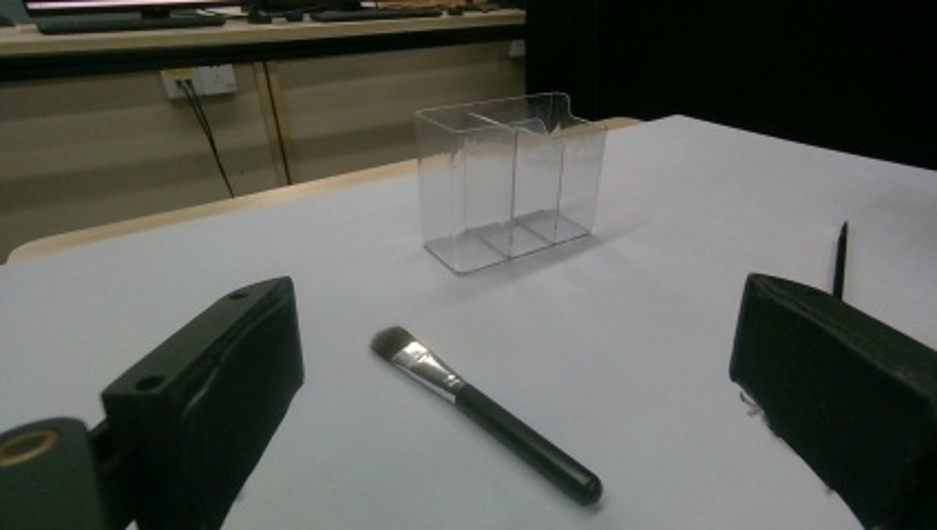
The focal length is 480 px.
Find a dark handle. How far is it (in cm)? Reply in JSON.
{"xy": [573, 480], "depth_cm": 18.5}
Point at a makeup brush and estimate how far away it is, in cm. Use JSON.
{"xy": [394, 345], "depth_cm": 26.2}
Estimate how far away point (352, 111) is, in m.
1.560
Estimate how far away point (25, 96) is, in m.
1.082
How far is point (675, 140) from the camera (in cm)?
60.4
